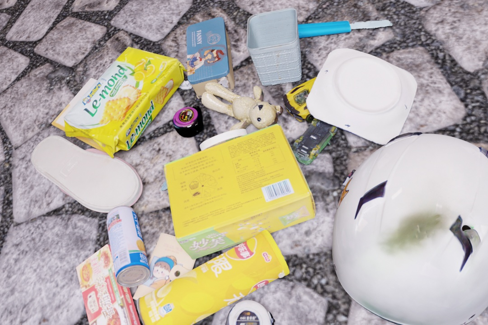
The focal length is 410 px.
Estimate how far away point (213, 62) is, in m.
0.830
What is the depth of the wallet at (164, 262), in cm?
66.4
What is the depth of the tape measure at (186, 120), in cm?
80.0
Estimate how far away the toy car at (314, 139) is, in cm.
69.6
